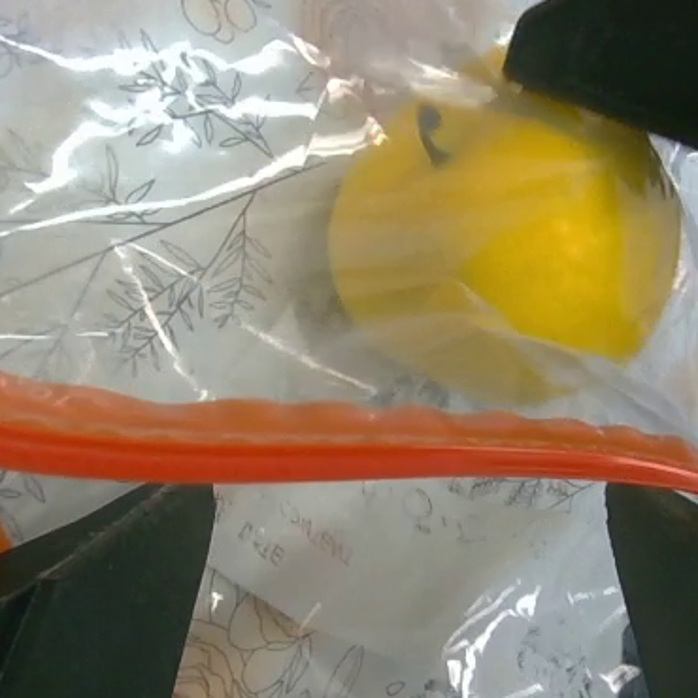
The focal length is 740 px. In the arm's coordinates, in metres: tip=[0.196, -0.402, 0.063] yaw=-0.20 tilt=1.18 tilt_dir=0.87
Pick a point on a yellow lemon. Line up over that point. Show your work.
Yellow lemon: at (502, 232)
Going straight down, the gripper lands at: (278, 478)
Gap right in the picture ≈ 0.007 m
Gap up in the picture ≈ 0.050 m
Picture right, in the arm's axes = (cos(yaw), sin(yaw)) = (cos(-0.20), sin(-0.20)) = (0.980, -0.199)
Picture up, in the arm's axes = (-sin(yaw), cos(yaw)) = (0.199, 0.980)
Move = gap right · picture right + gap up · picture up = 0.007 · (0.980, -0.199) + 0.050 · (0.199, 0.980) = (0.017, 0.048) m
New position = tip + move = (0.196, -0.402) + (0.017, 0.048) = (0.213, -0.354) m
Distance to move = √(0.017² + 0.048²) = 0.051 m
Lined up before moving (within 0.02 m)? 0.051 ≥ 0.02, so no
